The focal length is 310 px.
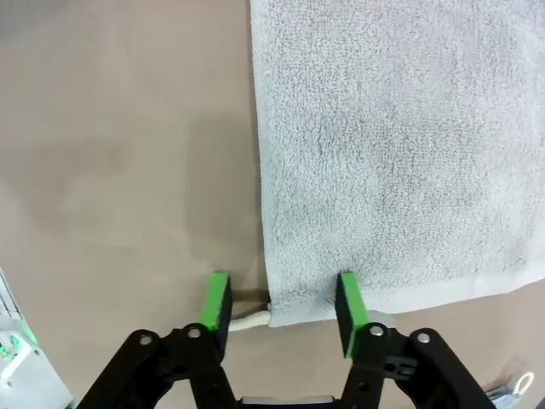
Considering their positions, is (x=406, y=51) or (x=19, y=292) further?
(x=19, y=292)

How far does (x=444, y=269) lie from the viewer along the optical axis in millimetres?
153

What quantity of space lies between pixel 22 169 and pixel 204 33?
0.387 ft

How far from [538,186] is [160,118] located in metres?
0.210

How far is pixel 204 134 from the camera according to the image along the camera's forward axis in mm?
124

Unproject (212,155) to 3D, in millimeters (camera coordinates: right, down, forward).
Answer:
(-26, -23, 128)

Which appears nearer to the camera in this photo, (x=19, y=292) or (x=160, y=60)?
(x=160, y=60)

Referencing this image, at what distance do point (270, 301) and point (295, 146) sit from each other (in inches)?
3.17

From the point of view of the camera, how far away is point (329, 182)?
0.437 feet

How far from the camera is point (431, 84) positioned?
0.118m

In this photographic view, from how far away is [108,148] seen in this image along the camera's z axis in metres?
0.124

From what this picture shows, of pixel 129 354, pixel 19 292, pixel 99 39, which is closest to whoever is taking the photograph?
pixel 129 354

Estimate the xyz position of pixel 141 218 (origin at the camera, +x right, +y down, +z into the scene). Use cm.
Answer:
(-6.2, 0.4, 13.7)

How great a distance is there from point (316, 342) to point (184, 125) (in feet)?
0.448

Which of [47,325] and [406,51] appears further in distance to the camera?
[47,325]

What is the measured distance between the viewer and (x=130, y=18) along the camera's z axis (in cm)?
10.4

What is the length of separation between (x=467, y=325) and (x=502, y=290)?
0.035 metres

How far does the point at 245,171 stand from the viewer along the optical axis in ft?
0.430

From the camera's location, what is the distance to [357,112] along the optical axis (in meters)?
0.122

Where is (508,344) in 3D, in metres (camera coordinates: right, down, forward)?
(0.200, 0.115, 0.190)

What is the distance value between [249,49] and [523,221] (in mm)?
180

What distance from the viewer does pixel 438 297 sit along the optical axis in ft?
0.527

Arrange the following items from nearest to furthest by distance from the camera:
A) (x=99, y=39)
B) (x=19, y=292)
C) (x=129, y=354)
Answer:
(x=129, y=354) < (x=99, y=39) < (x=19, y=292)
